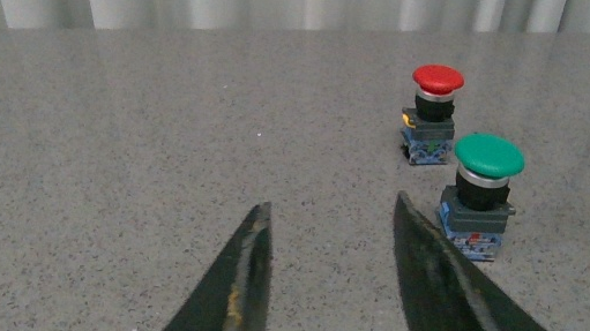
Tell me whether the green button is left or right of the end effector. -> right
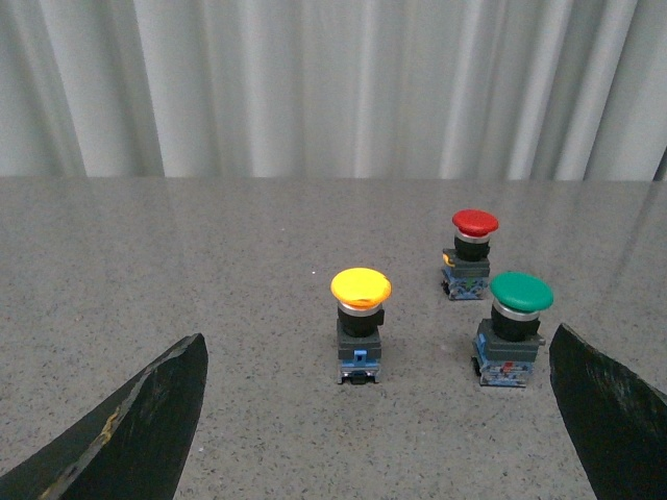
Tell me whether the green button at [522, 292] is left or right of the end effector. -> right
